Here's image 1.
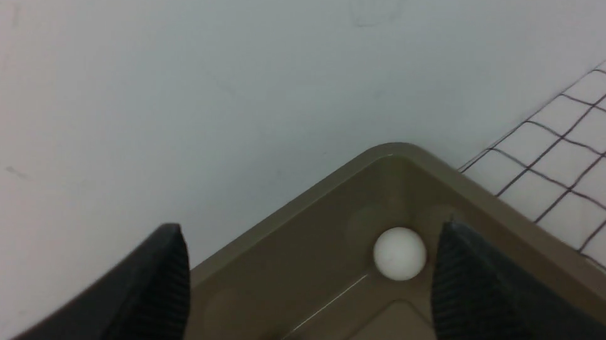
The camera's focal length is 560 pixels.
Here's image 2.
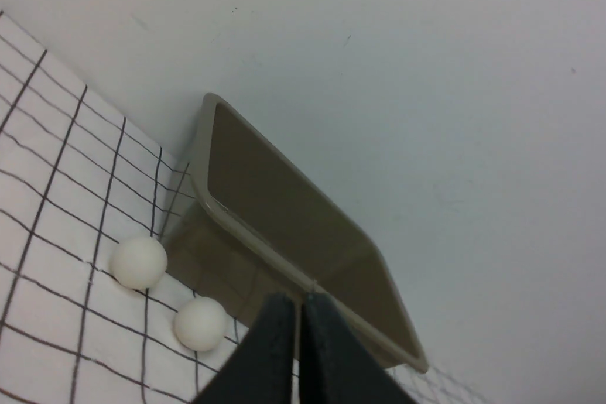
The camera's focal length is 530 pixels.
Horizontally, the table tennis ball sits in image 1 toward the right.
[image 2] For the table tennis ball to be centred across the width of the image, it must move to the right.
